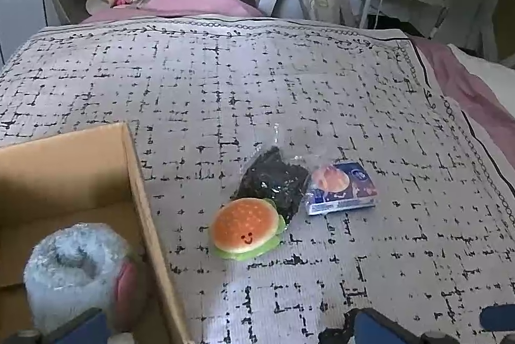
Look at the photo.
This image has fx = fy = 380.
Prompt: Let's figure out how wide the burger plush is.
Options: 6.0 cm | 3.7 cm
Response: 6.0 cm

Prompt: How far off is the cardboard box from whoever took this picture?
Options: 193.4 cm | 103.3 cm | 55.2 cm | 29.5 cm
Response: 29.5 cm

